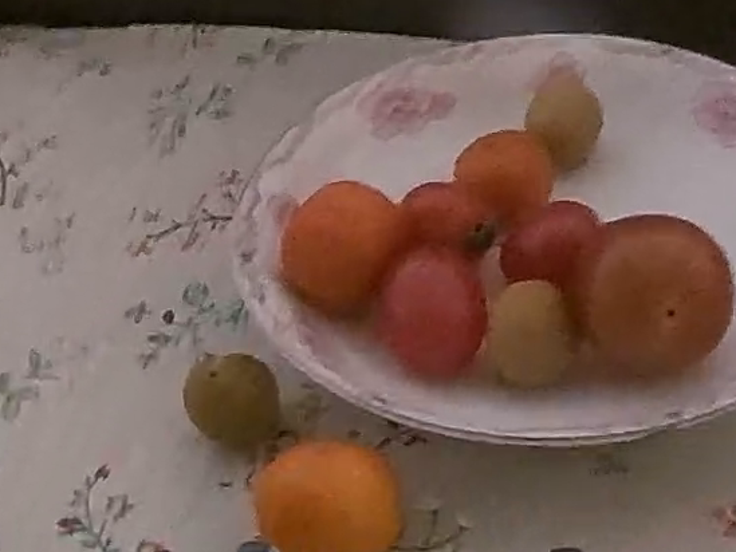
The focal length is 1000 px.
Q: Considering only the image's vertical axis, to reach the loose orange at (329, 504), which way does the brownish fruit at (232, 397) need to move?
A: down
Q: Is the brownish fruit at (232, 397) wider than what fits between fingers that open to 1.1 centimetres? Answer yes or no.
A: yes
